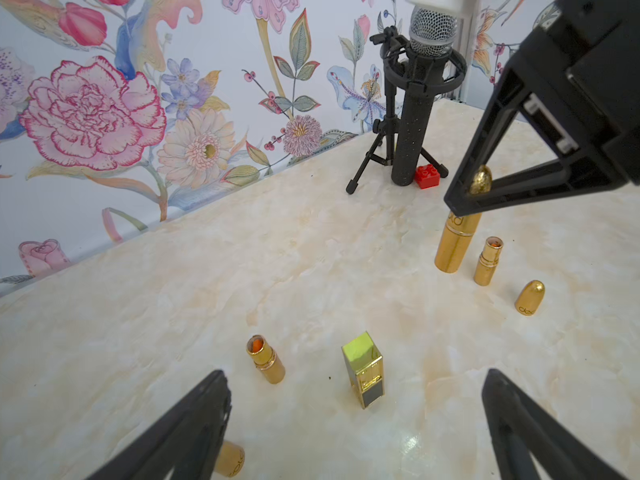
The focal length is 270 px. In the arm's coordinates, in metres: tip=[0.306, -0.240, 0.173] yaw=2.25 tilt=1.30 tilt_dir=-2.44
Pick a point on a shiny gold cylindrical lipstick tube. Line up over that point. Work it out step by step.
Shiny gold cylindrical lipstick tube: pixel (265, 359)
Where the gripper would land: (374, 475)
Gap right in the image: about -0.088 m
Gap up in the image: about 0.067 m
Image right, in the arm's axes = (cos(yaw), sin(yaw)) = (cos(2.25), sin(2.25)) = (-0.628, 0.778)
Image up, in the arm's axes = (-sin(yaw), cos(yaw)) = (-0.778, -0.628)
Move = gap right * image right + gap up * image up = -0.088 * (-0.628, 0.778) + 0.067 * (-0.778, -0.628) = (0.003, -0.111) m
New position = tip + move = (0.306, -0.240) + (0.003, -0.111) = (0.309, -0.351) m
Distance to move = sqrt(0.003^2 + (-0.111)^2) = 0.111 m
Lined up before the move (within 0.02 m)? 0.111 >= 0.02, so no
